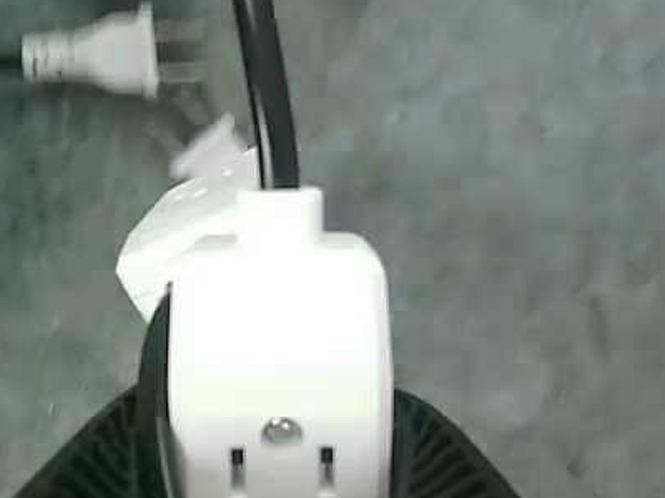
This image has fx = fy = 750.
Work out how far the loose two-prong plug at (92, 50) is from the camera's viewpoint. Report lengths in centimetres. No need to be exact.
~22 centimetres
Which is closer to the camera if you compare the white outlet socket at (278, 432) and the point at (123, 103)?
the white outlet socket at (278, 432)
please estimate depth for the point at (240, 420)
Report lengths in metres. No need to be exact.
~0.11 metres
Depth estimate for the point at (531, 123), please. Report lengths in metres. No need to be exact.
~0.25 metres
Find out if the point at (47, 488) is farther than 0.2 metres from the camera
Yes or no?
no
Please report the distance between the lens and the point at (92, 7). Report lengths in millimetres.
~228 millimetres
